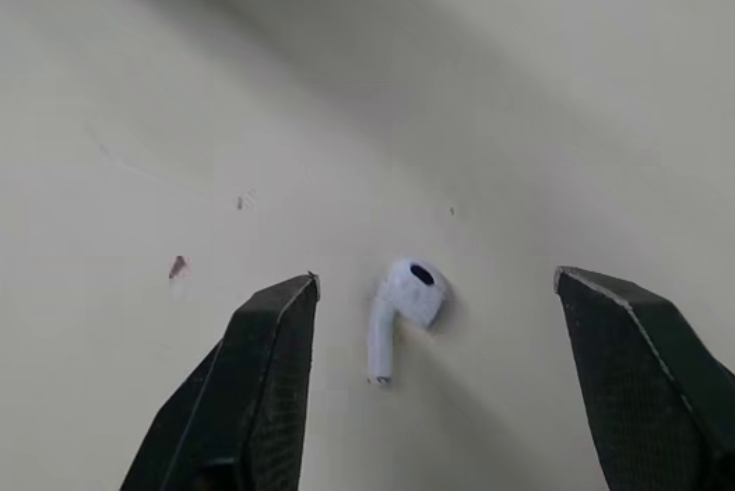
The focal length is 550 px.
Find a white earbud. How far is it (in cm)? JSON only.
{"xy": [412, 293], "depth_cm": 14.3}
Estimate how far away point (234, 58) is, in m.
0.175
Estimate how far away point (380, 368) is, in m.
0.136
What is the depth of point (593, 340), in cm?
8.8
